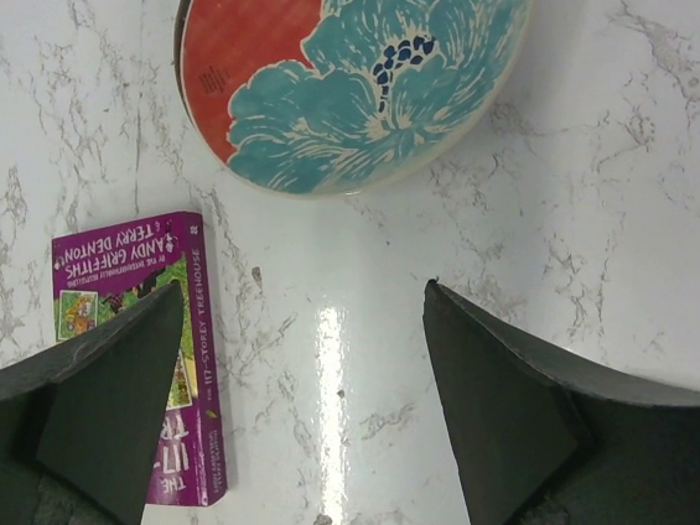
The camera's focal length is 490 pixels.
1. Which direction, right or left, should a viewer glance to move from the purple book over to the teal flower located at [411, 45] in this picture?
right
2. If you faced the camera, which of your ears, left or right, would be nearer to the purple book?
right
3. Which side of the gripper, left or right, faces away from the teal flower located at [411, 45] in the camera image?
left
